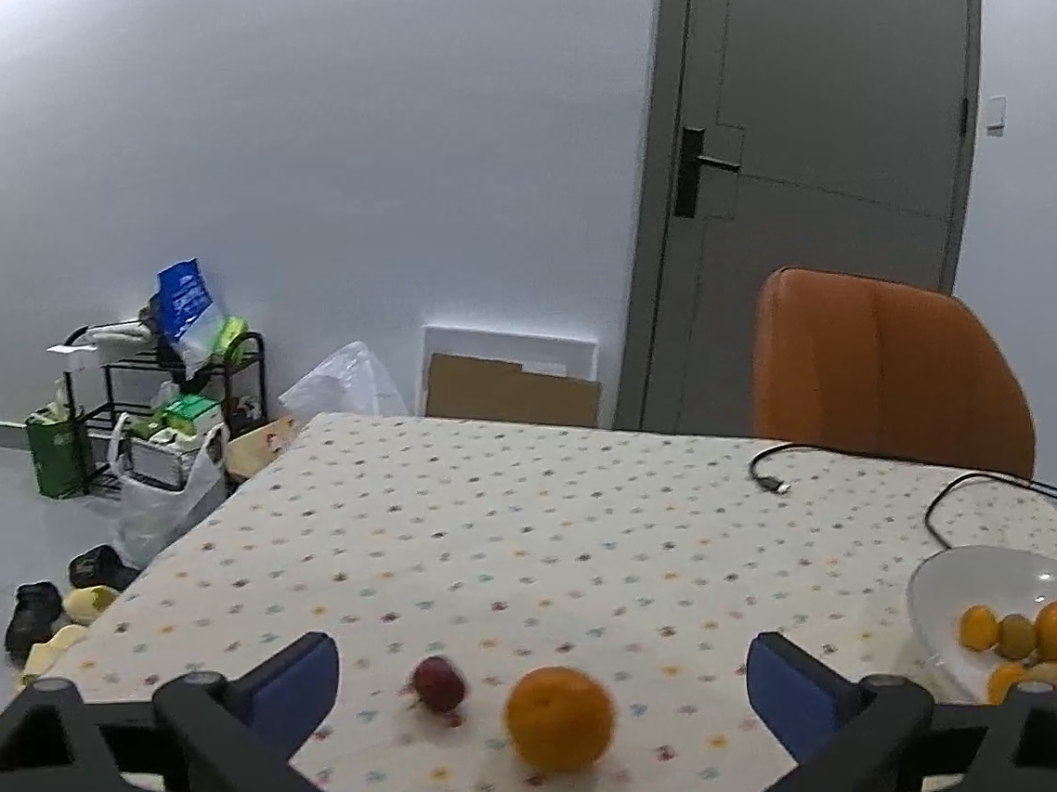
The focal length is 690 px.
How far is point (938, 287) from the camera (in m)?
1.606
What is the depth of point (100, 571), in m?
1.436
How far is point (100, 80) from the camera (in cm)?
151.8
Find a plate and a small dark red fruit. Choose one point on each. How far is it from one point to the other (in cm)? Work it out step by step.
Plate: pixel (1009, 577), depth ≈ 35.9 cm
Small dark red fruit: pixel (437, 682), depth ≈ 27.4 cm
Gap in the image plane ≈ 33.3 cm
Depth gap = 35.9 - 27.4 = 8.5 cm
Total distance = √(gap in the image plane² + depth gap²) = √(33.3² + 8.5²) = 34.4 cm
